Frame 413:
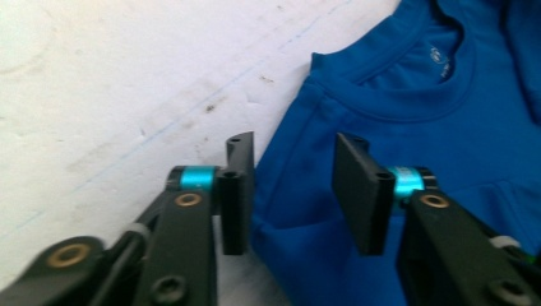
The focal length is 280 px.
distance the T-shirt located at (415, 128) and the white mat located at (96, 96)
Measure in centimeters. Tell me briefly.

14.7 centimetres or so.

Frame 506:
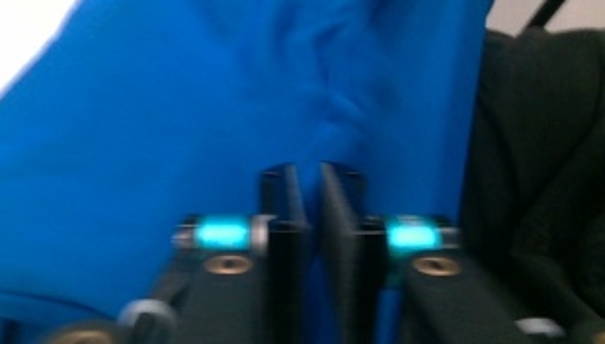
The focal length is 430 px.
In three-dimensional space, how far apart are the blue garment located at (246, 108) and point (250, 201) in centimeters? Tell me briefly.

approx 3.8 centimetres

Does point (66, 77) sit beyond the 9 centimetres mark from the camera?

Yes

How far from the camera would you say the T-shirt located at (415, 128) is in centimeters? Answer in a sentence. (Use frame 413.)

That's 13.6 centimetres.

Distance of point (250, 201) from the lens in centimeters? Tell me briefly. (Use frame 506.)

Around 12.9 centimetres.

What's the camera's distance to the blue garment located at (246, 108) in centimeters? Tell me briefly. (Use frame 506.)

Maybe 15.1 centimetres.

